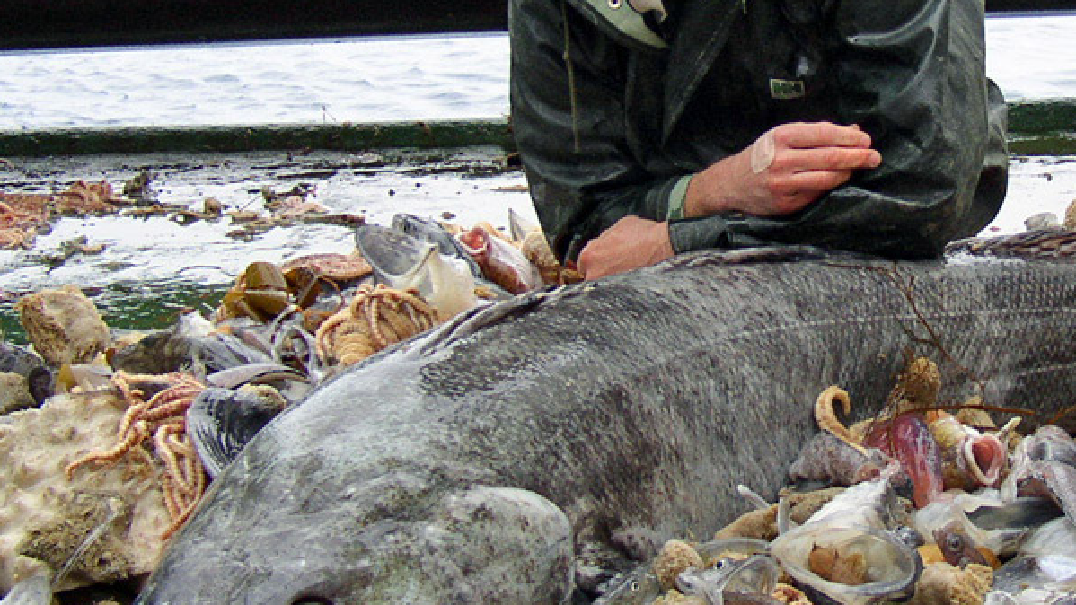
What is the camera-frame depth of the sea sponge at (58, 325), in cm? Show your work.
Edge pixels: (48, 288), (86, 363)
True span across the line of sight: about 22.9 cm
Apparent span = sqrt((86 - 48)^2 + (363 - 288)^2) = 84 px
Focal length: about 1580 px
Depth = focal length * true span / apparent span = 1580 * 22.9 / 84 = 430.7 cm
